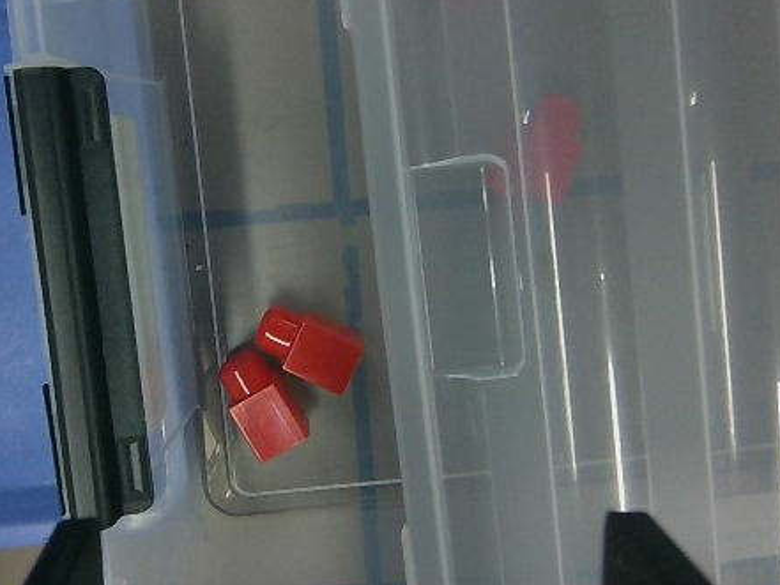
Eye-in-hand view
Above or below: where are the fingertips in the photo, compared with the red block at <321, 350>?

Below.

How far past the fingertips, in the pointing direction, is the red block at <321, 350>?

Approx. 10.9 inches.

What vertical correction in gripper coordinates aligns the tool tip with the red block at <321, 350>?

1.4 inches down.

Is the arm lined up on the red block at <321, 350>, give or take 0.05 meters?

Yes.

